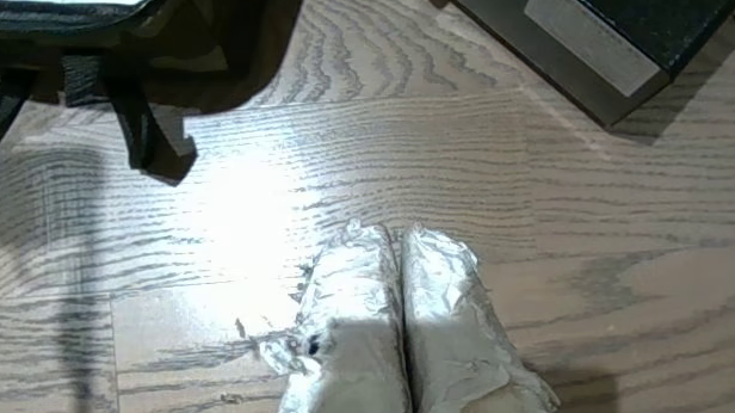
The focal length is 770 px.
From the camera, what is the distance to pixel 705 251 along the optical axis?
58.8 cm

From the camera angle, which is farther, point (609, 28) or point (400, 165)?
point (400, 165)

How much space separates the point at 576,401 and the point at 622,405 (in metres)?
0.034

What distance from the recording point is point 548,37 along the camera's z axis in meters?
0.541

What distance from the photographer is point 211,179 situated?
0.601 metres

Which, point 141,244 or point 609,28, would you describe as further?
point 141,244

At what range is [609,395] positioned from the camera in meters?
0.573

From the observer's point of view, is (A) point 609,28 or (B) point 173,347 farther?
(B) point 173,347

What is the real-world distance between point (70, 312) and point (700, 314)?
48.3cm

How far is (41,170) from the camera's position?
0.602 m

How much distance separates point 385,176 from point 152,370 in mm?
236

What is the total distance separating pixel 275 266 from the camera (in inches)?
23.26

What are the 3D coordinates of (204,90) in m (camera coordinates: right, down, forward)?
(-0.129, -0.089, 0.611)

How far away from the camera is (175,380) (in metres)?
0.578

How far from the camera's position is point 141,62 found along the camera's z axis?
532mm

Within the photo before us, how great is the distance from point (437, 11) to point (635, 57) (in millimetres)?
191

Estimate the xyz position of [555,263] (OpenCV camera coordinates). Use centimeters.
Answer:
(14.1, 4.5, 58.8)

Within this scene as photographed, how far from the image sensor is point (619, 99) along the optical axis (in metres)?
0.535

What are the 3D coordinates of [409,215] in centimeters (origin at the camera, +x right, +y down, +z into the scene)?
(3.1, 0.9, 59.4)

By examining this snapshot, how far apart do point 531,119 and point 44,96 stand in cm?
38.2

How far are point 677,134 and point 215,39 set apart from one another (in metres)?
0.349
